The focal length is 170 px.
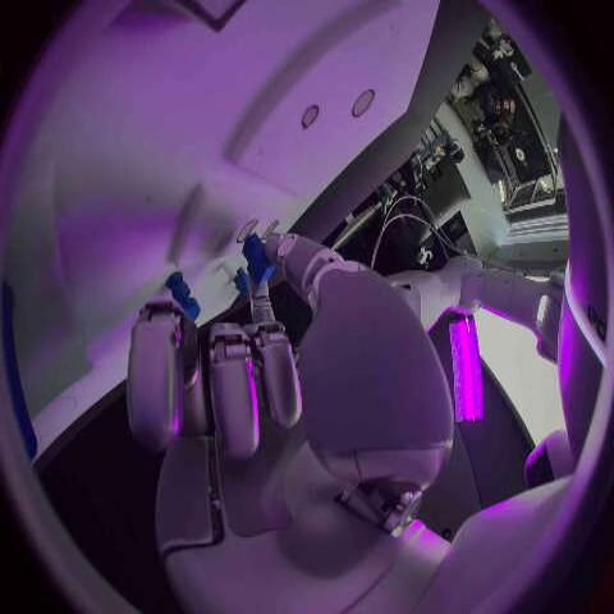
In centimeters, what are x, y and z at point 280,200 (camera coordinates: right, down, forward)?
(-1.8, -7.4, 13.7)

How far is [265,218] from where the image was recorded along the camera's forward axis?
0.459 feet

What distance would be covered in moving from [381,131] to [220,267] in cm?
21.5

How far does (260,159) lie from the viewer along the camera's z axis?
7.8 centimetres

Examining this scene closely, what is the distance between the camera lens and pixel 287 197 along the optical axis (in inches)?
5.57

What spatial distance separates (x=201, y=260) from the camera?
11.0cm

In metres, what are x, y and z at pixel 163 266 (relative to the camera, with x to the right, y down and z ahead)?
(-0.090, -0.021, 0.088)

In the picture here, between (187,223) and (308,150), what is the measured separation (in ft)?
0.282

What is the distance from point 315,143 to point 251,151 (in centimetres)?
5.2

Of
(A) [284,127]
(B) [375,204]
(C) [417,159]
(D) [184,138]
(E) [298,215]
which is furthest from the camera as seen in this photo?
(B) [375,204]

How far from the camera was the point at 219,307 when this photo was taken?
0.269m

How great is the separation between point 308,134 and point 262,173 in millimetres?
35

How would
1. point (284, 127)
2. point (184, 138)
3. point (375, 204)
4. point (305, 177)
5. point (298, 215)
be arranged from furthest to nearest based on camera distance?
point (375, 204), point (298, 215), point (305, 177), point (284, 127), point (184, 138)

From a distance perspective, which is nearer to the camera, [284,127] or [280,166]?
[284,127]

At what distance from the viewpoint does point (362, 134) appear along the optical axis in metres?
0.126

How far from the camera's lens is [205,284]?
0.161 meters

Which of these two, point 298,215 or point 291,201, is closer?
point 291,201

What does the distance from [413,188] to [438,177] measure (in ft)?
2.506

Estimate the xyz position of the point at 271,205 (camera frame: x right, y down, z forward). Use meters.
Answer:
(-0.025, -0.068, 0.132)

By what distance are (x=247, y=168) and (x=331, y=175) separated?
12.6cm

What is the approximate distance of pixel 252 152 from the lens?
0.229ft

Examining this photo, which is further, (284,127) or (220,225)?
(220,225)

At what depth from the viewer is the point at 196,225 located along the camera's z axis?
0.081 m
